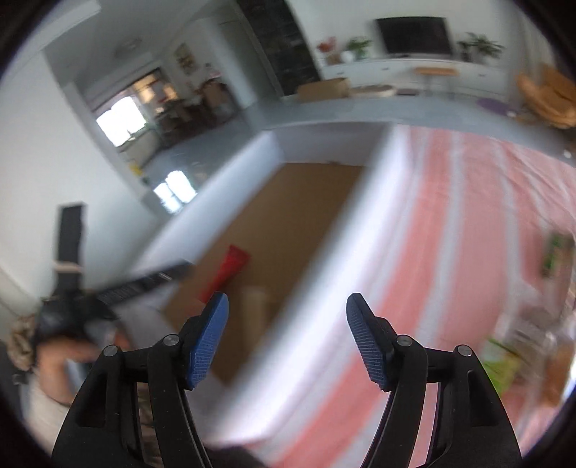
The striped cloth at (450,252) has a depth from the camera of 23.0 cm.
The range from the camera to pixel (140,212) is 190.8 cm.
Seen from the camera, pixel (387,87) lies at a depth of 199.6 cm.
